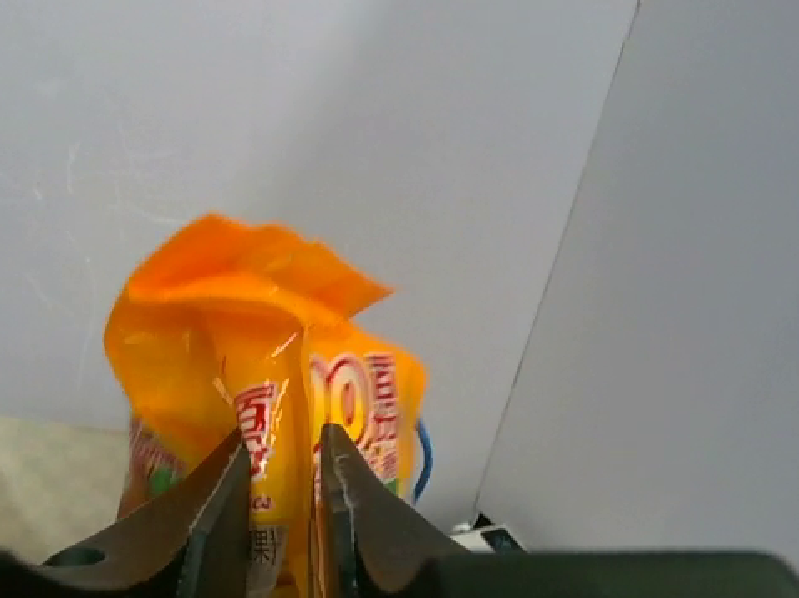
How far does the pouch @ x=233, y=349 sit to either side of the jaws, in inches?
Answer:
0.4 inches left
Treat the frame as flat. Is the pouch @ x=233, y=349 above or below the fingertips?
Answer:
above
